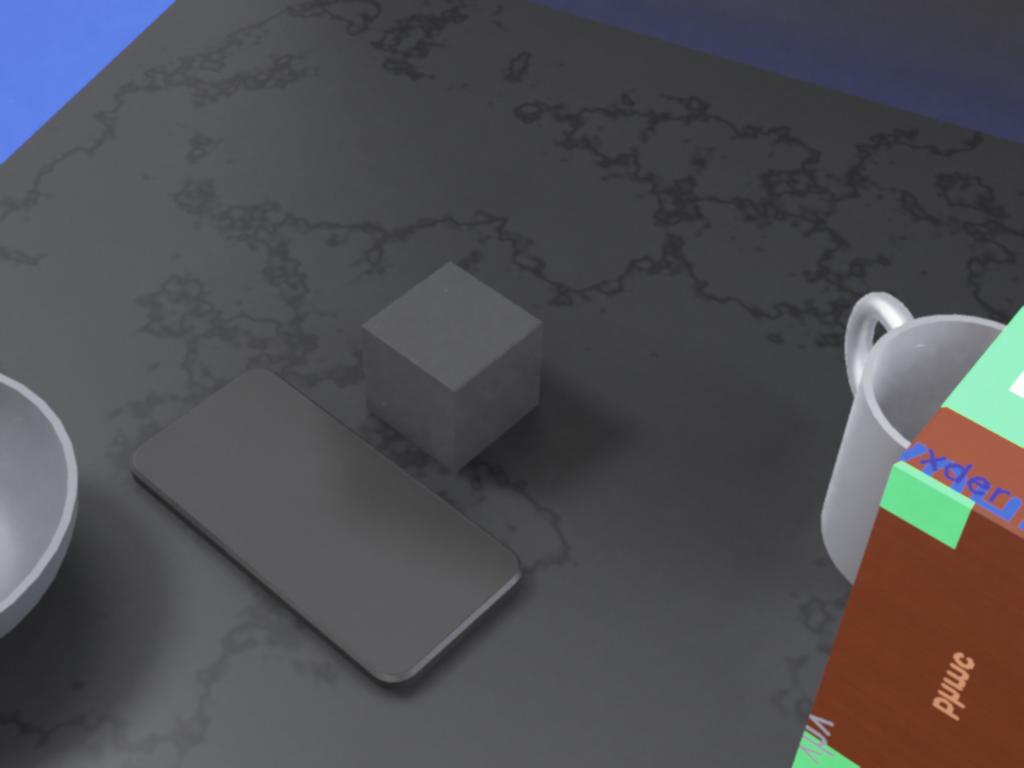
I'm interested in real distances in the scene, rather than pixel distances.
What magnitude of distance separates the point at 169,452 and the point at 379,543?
89 millimetres

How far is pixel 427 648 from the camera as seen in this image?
1.707 feet

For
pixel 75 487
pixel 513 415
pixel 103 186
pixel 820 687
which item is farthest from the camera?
pixel 103 186

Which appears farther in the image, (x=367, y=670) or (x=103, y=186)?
(x=103, y=186)

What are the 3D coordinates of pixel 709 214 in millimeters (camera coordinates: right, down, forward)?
(87, -75, 682)

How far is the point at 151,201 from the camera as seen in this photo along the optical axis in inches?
26.70

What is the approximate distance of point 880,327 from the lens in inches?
25.15

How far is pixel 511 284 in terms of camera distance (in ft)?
2.132

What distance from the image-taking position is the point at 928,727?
27.1cm

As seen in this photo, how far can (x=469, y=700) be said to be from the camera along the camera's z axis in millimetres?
517

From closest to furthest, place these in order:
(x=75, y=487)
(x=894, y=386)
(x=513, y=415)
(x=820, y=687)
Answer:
(x=820, y=687), (x=75, y=487), (x=894, y=386), (x=513, y=415)

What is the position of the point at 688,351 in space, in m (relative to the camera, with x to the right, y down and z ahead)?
(0.071, -0.013, 0.627)

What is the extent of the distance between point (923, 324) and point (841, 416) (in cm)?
8.3

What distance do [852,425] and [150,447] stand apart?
25.5cm

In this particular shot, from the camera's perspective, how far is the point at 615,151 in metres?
0.710

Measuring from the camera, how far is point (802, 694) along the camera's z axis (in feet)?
1.712

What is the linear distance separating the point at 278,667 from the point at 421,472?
9.6cm

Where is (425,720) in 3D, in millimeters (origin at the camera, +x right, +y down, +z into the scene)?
(-29, 111, 511)

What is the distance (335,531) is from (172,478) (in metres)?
0.065

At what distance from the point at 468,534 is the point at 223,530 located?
87 mm

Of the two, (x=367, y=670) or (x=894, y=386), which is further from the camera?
(x=894, y=386)

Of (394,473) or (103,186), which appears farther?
(103,186)

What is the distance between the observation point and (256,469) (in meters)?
0.570
